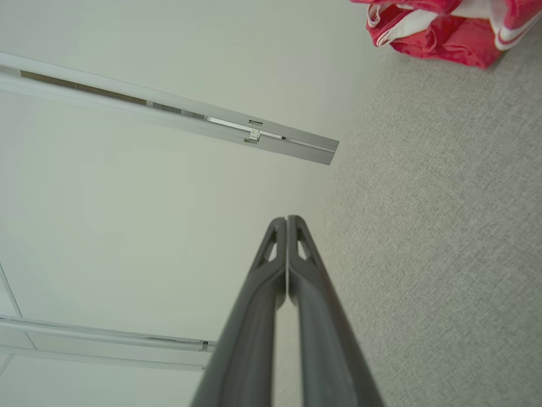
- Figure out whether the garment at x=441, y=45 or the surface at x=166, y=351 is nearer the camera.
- The garment at x=441, y=45, I think.
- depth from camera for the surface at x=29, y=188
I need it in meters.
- It's about 0.791m away.
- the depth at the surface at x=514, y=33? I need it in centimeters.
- 13.1cm or so.
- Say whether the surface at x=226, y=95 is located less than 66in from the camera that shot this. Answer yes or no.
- Yes
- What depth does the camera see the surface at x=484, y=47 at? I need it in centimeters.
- The camera is 16.4cm from the surface at x=484, y=47.
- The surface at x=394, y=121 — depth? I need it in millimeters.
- It's about 273mm away.
